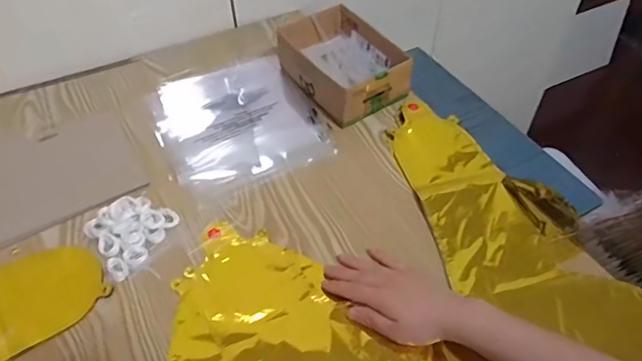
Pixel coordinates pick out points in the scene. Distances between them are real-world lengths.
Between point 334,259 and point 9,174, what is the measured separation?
0.451 meters

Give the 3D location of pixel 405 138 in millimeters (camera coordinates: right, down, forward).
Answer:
(118, -58, 701)

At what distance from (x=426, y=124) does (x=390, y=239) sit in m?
0.209

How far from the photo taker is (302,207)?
2.083ft

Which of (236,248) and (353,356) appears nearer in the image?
(353,356)

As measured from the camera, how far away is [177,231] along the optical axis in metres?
0.604

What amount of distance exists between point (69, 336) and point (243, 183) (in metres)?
0.263

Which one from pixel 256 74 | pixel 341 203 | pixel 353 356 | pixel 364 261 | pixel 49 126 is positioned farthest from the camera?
pixel 256 74

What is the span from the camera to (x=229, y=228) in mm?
608

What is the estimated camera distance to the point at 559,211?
0.635 meters

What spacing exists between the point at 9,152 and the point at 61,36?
0.711 ft

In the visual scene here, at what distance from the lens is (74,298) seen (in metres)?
0.547

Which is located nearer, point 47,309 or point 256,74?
point 47,309

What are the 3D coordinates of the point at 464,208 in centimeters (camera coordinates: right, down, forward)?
(18.0, 3.6, 63.0)

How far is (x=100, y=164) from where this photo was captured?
68.8 centimetres

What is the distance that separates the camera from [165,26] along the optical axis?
0.871m

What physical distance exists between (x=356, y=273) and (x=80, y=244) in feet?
1.072

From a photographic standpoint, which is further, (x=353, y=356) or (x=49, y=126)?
(x=49, y=126)

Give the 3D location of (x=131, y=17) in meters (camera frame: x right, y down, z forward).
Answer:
(-0.317, -0.273, 0.840)

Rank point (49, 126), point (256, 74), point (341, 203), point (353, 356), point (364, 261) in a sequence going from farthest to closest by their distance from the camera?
point (256, 74)
point (49, 126)
point (341, 203)
point (364, 261)
point (353, 356)

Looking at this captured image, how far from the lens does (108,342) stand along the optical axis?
20.46 inches

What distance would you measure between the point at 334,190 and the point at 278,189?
73 millimetres

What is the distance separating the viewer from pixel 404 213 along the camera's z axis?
62.9 cm
